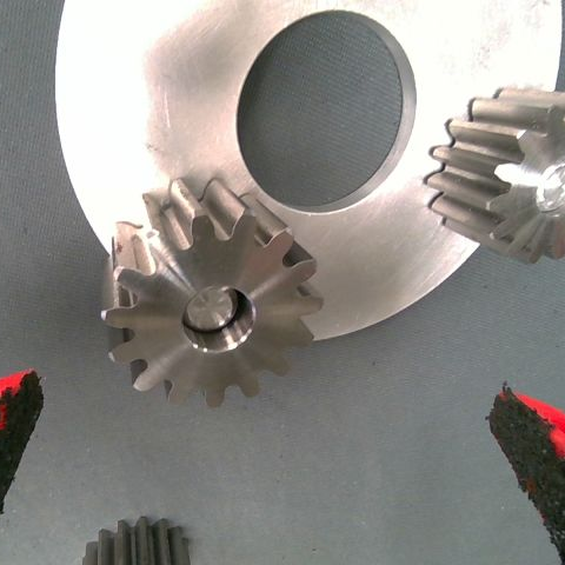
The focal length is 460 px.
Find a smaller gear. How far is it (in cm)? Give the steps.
Pixel: (144, 544)
Endpoints: (98, 540), (186, 540)
Span in the image = 186 − 98 = 88 px
True span ≈ 3.5 cm
Distance from the camera = focal length × true span / span in the image = 460 × 3.5 / 88 = 18.3 cm
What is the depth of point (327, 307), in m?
0.15
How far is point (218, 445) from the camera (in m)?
0.17
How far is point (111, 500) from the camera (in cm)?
17.6
